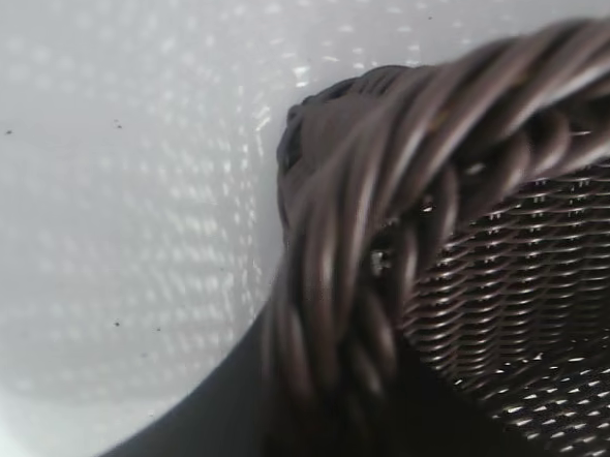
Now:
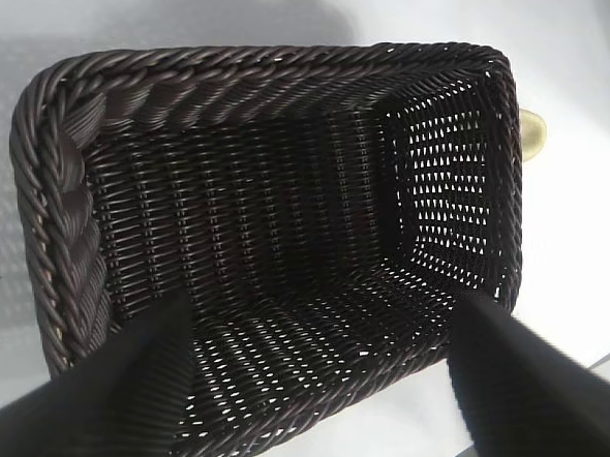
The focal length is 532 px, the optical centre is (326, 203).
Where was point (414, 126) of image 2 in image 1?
out of view
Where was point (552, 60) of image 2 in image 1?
out of view
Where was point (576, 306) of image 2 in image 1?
out of view
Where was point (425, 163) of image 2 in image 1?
out of view
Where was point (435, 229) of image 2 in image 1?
out of view
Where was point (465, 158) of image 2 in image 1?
out of view
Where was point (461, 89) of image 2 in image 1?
out of view
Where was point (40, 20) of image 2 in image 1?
out of view
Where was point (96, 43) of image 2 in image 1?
out of view
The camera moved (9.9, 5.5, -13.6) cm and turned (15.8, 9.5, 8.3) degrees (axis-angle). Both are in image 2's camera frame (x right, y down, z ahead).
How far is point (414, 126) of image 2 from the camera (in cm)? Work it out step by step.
Match in image 1: out of view, so can't triangulate
Estimated depth ≈ 37.5 cm
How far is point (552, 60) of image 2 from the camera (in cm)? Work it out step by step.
Match in image 1: out of view, so can't triangulate
Estimated depth ≈ 52.1 cm
